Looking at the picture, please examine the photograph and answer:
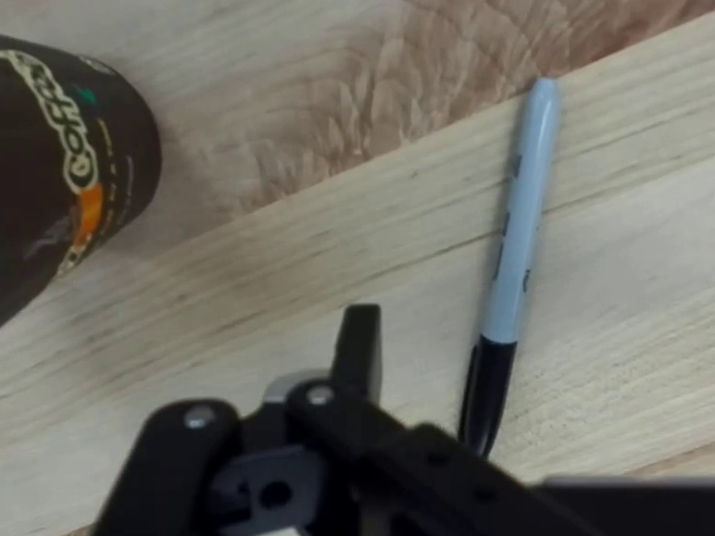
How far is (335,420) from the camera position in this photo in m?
0.109

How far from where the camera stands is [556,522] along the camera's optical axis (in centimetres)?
7.5

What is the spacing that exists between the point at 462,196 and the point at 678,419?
0.375ft

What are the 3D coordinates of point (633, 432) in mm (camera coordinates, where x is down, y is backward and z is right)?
(61, -240, 101)

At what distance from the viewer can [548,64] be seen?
0.208 metres

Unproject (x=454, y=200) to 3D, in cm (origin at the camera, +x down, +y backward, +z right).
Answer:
(-2.3, -22.5, 3.2)

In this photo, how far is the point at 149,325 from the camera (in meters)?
0.252

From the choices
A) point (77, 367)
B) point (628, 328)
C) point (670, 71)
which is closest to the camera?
point (670, 71)

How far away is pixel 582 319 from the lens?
0.755 ft

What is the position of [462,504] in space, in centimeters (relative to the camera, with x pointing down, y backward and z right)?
(2.9, -8.2, 1.3)

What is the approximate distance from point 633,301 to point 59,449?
0.219 meters

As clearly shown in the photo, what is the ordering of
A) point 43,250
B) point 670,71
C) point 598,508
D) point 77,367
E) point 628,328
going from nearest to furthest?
point 598,508 → point 43,250 → point 670,71 → point 628,328 → point 77,367

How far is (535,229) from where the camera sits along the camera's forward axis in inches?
8.53

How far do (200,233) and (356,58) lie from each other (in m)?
0.080

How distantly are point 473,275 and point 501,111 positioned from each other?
0.056 metres

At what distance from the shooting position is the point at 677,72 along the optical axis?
0.667 feet

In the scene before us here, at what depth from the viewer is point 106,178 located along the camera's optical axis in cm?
18.9

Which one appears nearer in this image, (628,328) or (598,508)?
(598,508)

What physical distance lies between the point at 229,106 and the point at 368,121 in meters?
0.045

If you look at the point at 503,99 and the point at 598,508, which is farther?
the point at 503,99

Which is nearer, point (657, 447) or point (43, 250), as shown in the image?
point (43, 250)

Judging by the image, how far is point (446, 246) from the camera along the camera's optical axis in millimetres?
229

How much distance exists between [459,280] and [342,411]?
0.419 feet
